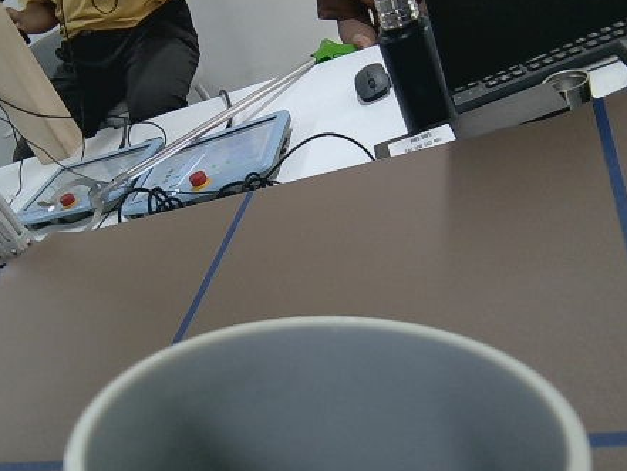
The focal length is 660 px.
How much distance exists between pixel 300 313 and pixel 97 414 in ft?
1.542

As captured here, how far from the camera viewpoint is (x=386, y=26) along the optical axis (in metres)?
0.852

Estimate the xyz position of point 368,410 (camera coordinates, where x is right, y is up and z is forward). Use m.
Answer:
(0.012, -0.039, 0.147)

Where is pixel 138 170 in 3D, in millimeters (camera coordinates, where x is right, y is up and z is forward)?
(-338, 127, 1257)

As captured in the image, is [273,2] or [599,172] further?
[273,2]

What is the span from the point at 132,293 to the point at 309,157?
45.3cm

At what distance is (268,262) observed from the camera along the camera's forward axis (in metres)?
0.680

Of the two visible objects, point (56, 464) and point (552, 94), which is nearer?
point (56, 464)

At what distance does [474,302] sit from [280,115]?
74.8 centimetres

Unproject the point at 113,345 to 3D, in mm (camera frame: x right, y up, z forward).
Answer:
(-207, -113, 666)

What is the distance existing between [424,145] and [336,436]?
704mm

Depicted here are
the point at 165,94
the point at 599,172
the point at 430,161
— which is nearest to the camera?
the point at 599,172

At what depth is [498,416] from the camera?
0.437 feet

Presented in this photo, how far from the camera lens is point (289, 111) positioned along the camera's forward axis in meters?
1.296

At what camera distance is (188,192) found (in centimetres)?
108.1

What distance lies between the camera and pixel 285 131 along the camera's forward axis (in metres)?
1.154

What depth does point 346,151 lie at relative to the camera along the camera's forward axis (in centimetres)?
105.5

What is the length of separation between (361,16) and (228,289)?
125.7 cm

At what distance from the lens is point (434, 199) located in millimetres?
658

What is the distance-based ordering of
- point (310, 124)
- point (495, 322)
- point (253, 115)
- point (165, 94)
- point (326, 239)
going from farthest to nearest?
point (165, 94) > point (253, 115) > point (310, 124) > point (326, 239) > point (495, 322)

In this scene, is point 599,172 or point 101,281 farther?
point 101,281

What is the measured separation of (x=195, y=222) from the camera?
2.698 ft

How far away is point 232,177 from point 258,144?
0.331 feet
